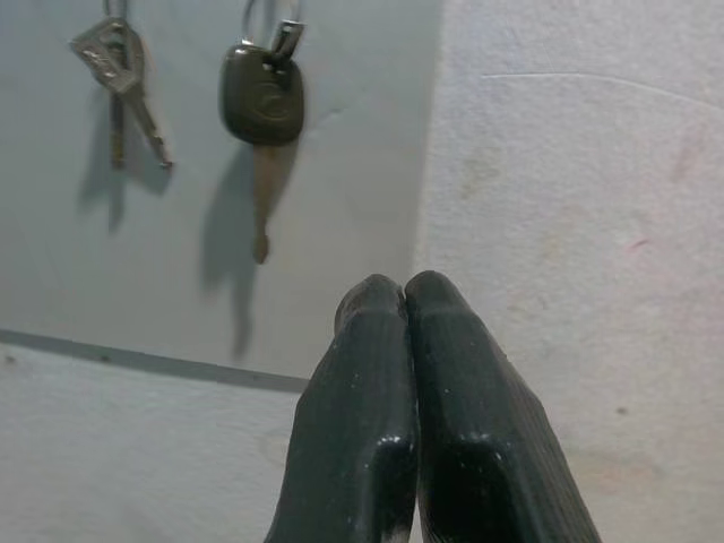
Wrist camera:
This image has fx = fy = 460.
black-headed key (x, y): x=263, y=106
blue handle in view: no
